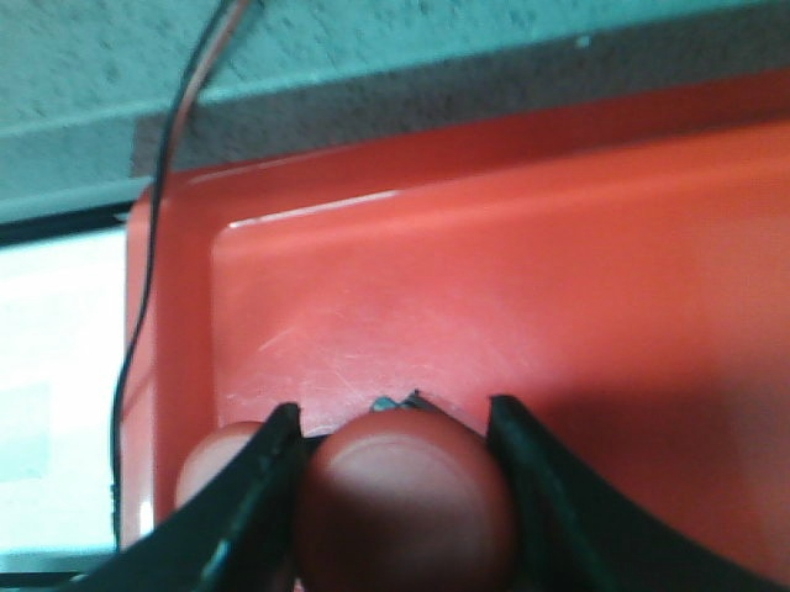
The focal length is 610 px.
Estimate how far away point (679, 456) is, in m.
0.219
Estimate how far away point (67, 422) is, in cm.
26.5
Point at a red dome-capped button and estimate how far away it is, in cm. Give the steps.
Position in the image: (404, 501)
Edges: (299, 500), (510, 500)
Size in the image = 510 - 299 = 211 px
Actual size: about 3.1 cm
Depth = focal length * actual size / size in the image = 610 * 3.1 / 211 = 9.0 cm
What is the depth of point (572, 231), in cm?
24.8
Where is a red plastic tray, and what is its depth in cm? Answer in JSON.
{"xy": [642, 284], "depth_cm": 23.8}
